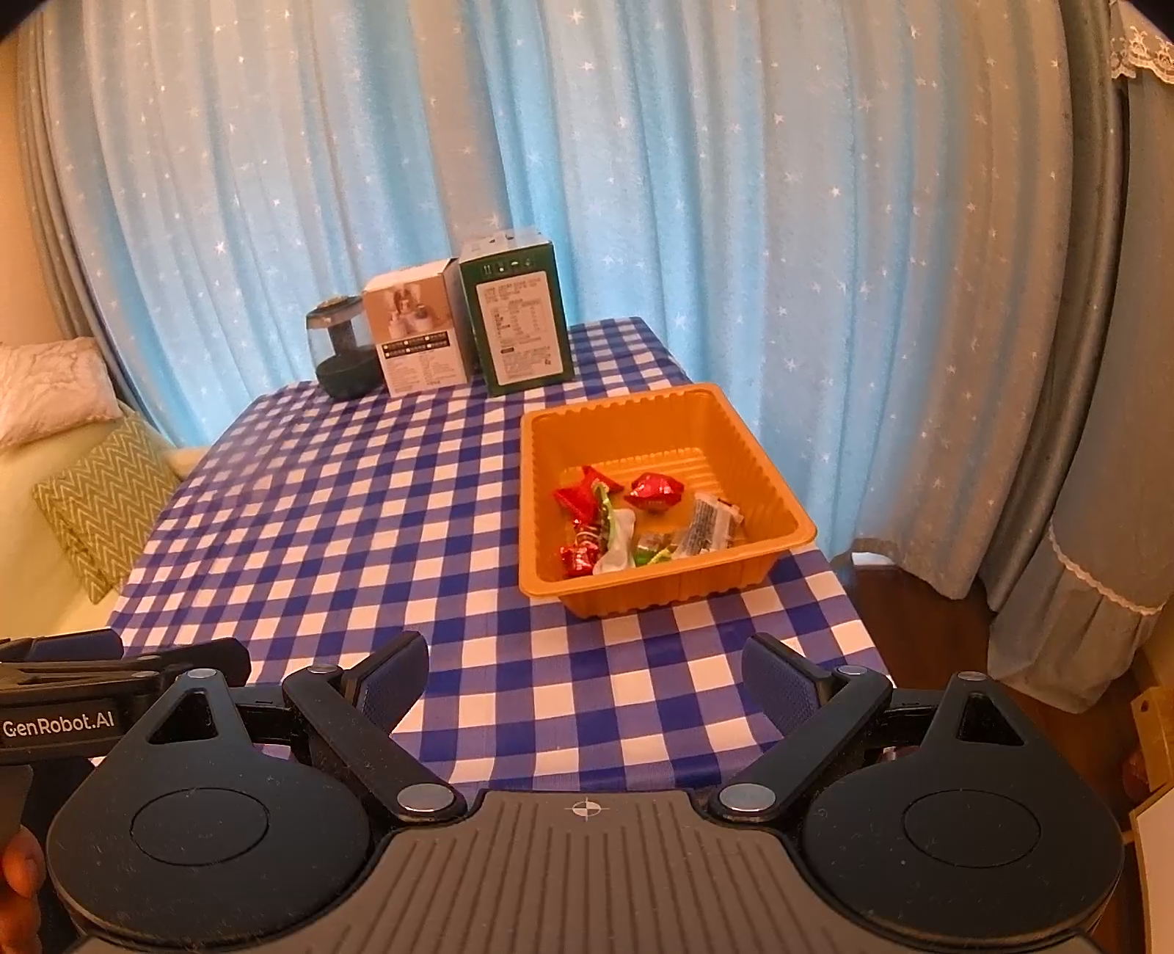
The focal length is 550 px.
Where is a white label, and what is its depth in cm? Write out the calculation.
Location: (515, 306)
Edge pixels: (485, 335), (554, 321)
Size in the image = √((554 - 485)² + (335 - 321)²) = 70 px
True size ≈ 9.7 cm
Distance = focal length × true size / size in the image = 550 × 9.7 / 70 = 76.2 cm
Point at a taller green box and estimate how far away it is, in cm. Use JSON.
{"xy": [507, 269], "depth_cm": 67.2}
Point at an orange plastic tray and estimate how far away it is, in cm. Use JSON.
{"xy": [687, 432], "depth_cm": 59.3}
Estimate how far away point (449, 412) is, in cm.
75.7
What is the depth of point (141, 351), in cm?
120.1
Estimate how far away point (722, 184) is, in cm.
83.4
